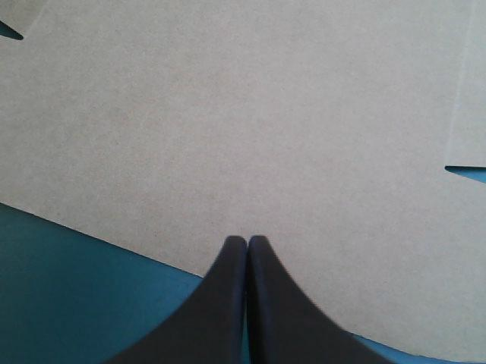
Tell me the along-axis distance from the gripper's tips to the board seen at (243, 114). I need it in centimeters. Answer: 12.0
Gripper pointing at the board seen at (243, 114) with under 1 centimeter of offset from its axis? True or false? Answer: false
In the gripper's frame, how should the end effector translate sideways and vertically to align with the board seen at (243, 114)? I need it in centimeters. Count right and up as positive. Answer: (-0.1, 2.2)
